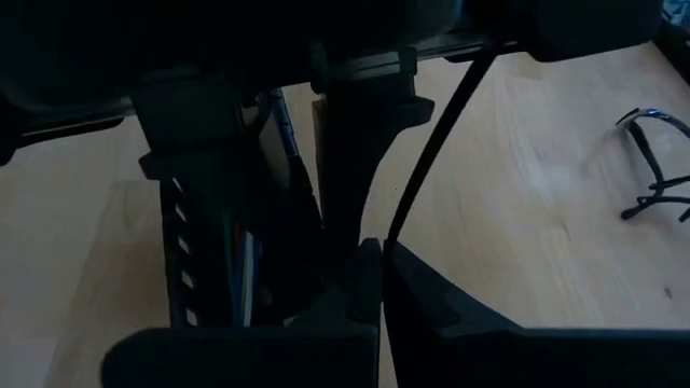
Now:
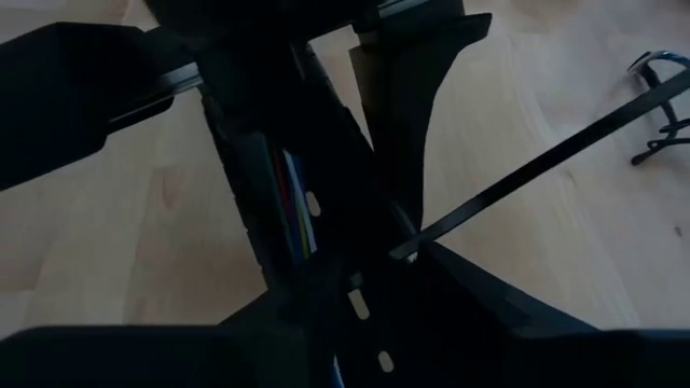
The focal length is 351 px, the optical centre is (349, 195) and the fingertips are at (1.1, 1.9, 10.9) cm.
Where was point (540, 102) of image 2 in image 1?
[534, 147]
